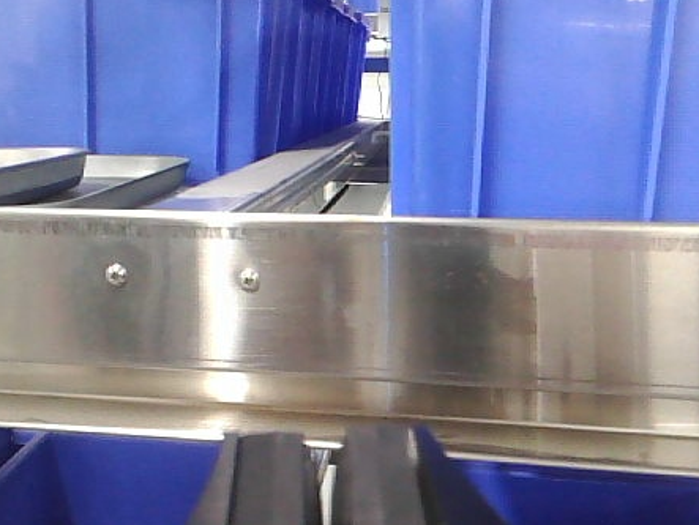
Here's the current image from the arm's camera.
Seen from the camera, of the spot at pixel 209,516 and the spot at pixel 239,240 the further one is the spot at pixel 239,240.
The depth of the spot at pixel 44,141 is 58.6 centimetres.
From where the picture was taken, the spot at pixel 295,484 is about 9.5 centimetres away.
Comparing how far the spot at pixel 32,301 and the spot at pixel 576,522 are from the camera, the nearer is the spot at pixel 32,301.
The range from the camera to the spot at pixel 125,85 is 57.3 centimetres.
